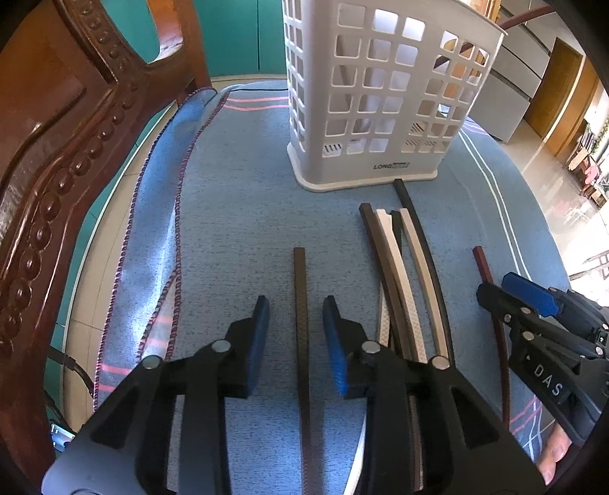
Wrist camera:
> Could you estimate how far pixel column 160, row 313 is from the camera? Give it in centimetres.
11.5 centimetres
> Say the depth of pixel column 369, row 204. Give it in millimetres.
148 millimetres
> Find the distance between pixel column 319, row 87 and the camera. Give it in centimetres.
10.0 centimetres
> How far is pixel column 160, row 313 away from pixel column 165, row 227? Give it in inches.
2.2 inches
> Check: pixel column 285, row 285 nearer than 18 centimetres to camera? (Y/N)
Y
